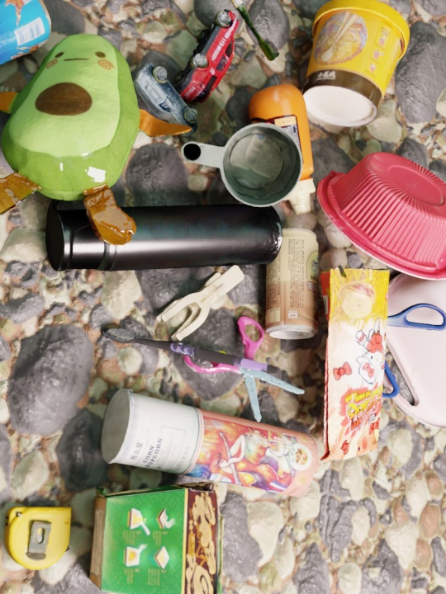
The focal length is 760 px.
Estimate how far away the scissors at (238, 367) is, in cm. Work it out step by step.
Opposite edges: (243, 315), (296, 394)
Actual size parallel to the image plane ≈ 10.0 cm
Size in the image = √((296 − 243)² + (394 − 315)²) = 95 px
Distance from the camera = focal length × actual size ÷ size in the image = 760 × 10.0 ÷ 95 = 80.0 cm
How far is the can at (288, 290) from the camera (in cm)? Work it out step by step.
Opposite edges: (293, 228), (290, 340)
Actual size parallel to the image plane ≈ 12.6 cm
Size in the image = √((293 − 290)² + (340 − 228)²) = 112 px
Distance from the camera = focal length × actual size ÷ size in the image = 760 × 12.6 ÷ 112 = 85.5 cm
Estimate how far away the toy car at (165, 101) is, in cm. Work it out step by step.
Opposite edges: (144, 65), (191, 131)
Actual size parallel to the image plane ≈ 8.9 cm
Size in the image = √((191 − 144)² + (131 − 65)²) = 81 px
Distance from the camera = focal length × actual size ÷ size in the image = 760 × 8.9 ÷ 81 = 83.5 cm
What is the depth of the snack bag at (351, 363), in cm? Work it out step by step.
Opposite edges: (354, 268), (354, 456)
Actual size parallel to the image plane ≈ 20.6 cm
Size in the image = 456 − 268 = 188 px
Distance from the camera = focal length × actual size ÷ size in the image = 760 × 20.6 ÷ 188 = 83.3 cm
